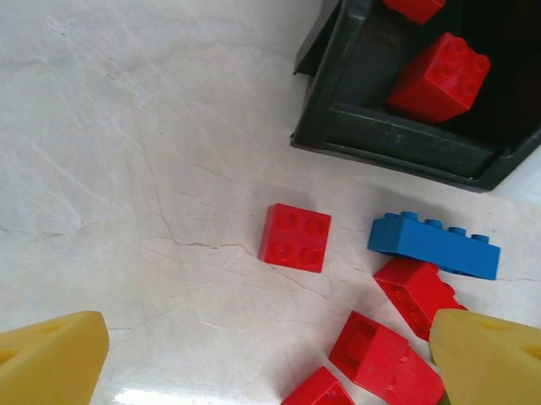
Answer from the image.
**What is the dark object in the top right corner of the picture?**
A black plastic bin

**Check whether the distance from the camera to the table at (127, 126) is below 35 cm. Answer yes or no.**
Yes.

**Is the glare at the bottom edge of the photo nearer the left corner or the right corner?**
Nearer the left corner

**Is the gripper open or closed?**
The gripper is open, with its yellow fingers wide apart.

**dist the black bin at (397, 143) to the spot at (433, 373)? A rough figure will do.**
13 cm.

